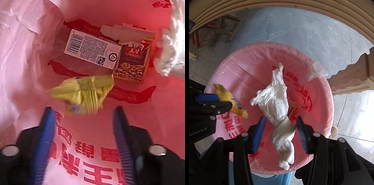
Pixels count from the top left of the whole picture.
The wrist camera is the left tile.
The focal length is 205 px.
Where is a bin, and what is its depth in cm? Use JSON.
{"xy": [5, 35], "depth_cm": 11.3}
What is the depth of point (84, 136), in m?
0.254
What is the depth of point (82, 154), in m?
0.223
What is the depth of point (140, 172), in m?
0.071
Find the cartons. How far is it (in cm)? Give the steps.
Position in the image: (105, 56)
Opposite edges: (66, 40), (119, 58)
Size in the image = √((119 − 66)² + (58 − 40)²) = 56 px
Physical size ≈ 8.7 cm
Depth = focal length × physical size ÷ size in the image = 205 × 8.7 ÷ 56 = 31.8 cm
